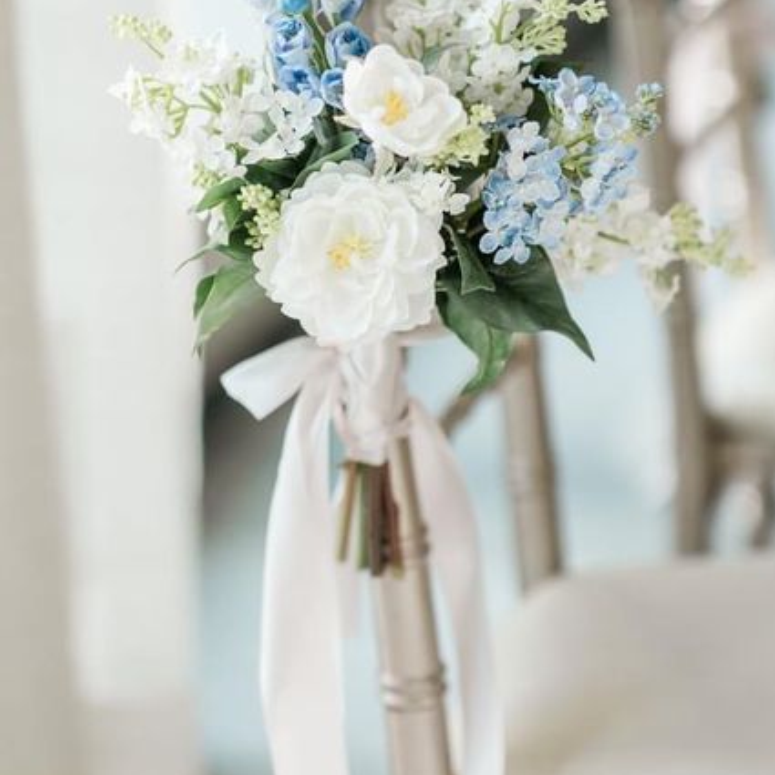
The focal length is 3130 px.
The photo places the bouquet near 405,148 at a depth of 1.3m.
In camera coordinates, the white peony near 352,258 has a depth of 1.3m.
The depth of the ribbon tail near 462,606 is 1.5m.
